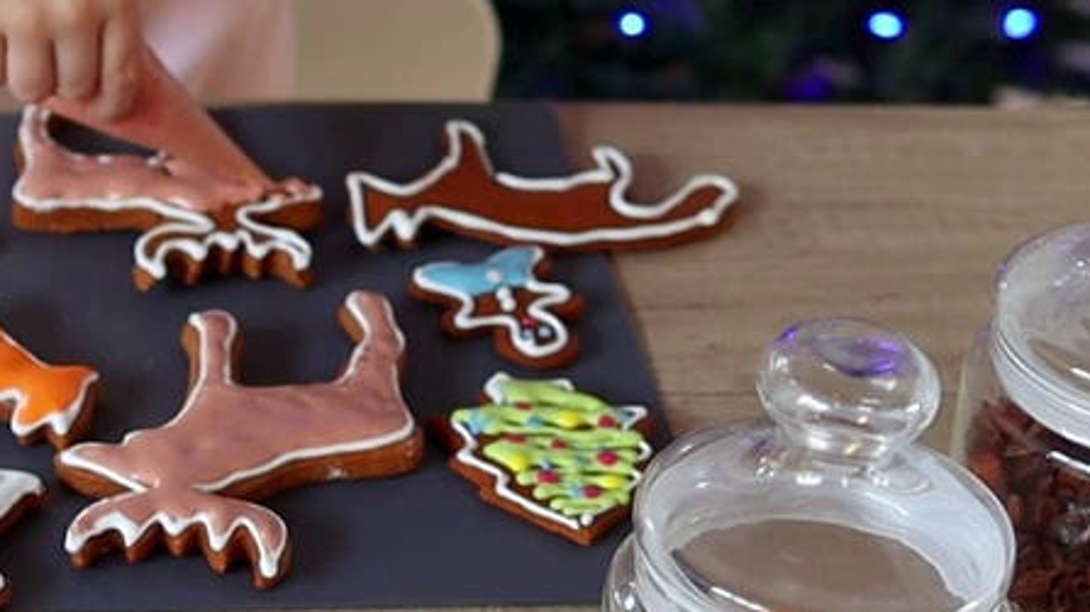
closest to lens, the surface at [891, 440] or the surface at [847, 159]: The surface at [891, 440]
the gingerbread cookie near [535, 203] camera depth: 1.4 meters
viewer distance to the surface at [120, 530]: 1.2 meters
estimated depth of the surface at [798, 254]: 1.4 meters
